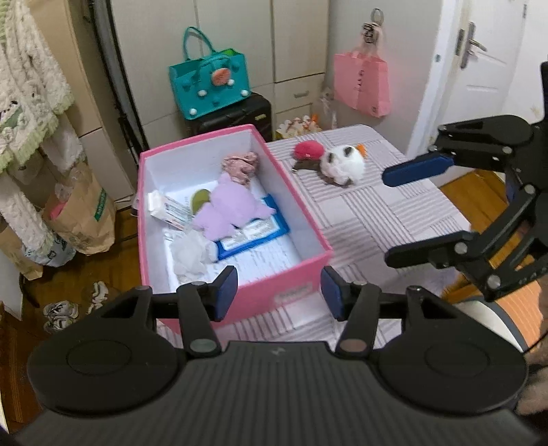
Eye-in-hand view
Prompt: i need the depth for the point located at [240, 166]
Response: Roughly 16.0 inches.

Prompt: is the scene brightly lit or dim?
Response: brightly lit

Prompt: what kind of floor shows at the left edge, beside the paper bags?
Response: It's a brown wooden floor.

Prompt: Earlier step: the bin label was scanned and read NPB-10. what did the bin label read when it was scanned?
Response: NPB-10

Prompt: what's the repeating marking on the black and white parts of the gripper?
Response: They're covered in small ring-shaped dots.

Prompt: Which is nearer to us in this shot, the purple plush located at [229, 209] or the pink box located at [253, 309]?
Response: The pink box.

